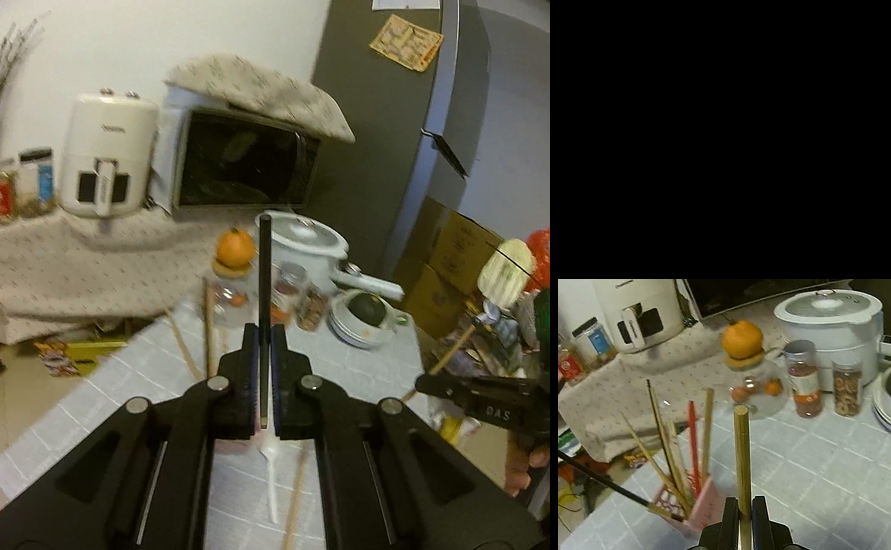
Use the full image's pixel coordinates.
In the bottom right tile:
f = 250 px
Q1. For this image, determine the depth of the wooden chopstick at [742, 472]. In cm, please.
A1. 10.4

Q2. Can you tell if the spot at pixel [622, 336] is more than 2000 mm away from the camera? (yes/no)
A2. no

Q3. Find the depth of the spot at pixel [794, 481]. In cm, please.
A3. 38.1

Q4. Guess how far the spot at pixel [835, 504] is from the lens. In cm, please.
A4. 32.3

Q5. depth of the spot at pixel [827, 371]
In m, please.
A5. 0.460

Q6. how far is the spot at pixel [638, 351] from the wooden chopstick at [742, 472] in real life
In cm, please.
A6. 69.5

